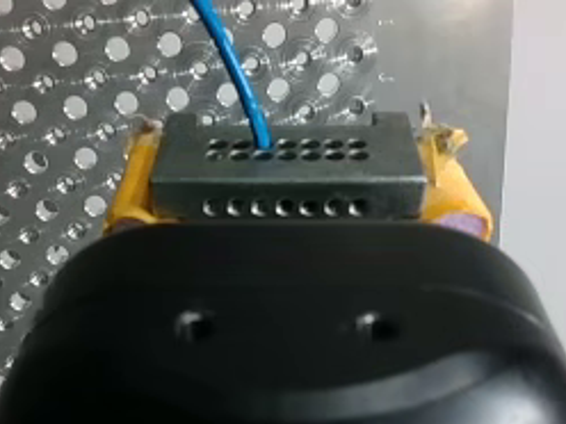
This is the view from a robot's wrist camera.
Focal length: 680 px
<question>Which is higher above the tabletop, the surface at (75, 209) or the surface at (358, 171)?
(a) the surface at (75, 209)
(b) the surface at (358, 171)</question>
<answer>(b)</answer>
